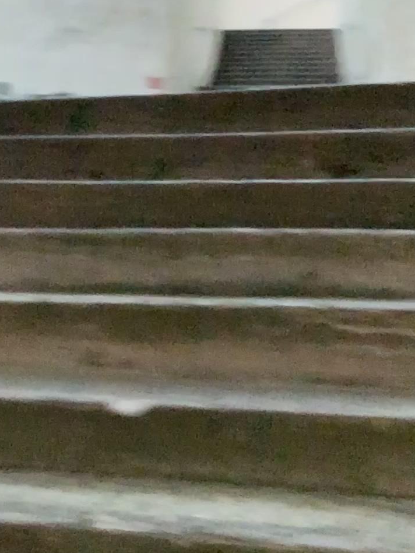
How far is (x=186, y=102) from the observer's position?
3.08 meters

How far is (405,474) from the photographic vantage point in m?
1.57

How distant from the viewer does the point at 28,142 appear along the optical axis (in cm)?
308

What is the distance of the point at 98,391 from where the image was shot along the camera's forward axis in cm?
175

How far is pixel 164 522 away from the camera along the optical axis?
1415 millimetres

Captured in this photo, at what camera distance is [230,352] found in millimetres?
1946

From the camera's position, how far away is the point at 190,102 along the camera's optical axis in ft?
10.1

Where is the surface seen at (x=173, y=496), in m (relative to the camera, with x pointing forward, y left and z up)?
(1.54, 0.06, -0.37)

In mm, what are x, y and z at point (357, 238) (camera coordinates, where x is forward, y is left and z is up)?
(2330, -368, 93)

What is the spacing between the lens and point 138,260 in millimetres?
2300

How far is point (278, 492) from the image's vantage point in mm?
1571

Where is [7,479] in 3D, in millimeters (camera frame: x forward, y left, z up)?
(1602, 348, -351)
